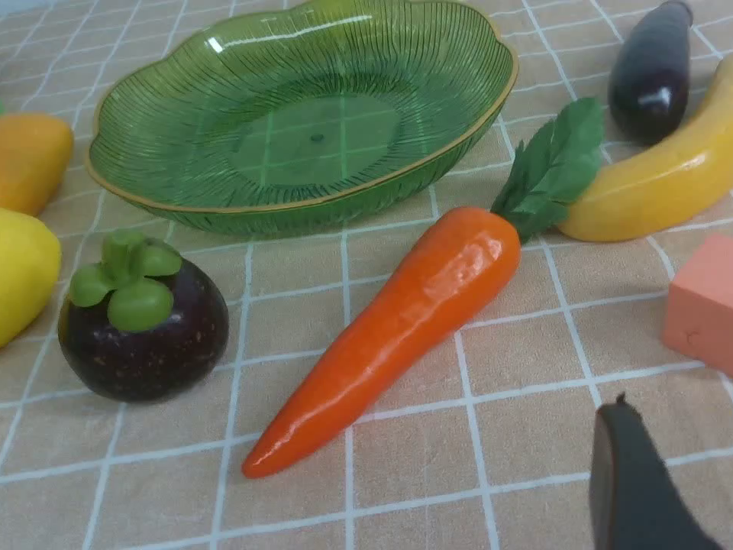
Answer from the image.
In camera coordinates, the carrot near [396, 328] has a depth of 28 cm.
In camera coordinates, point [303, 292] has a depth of 34 cm.
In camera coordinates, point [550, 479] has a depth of 24 cm.
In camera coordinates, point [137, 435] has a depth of 29 cm.
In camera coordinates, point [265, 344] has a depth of 31 cm.
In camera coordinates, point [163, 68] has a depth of 48 cm.
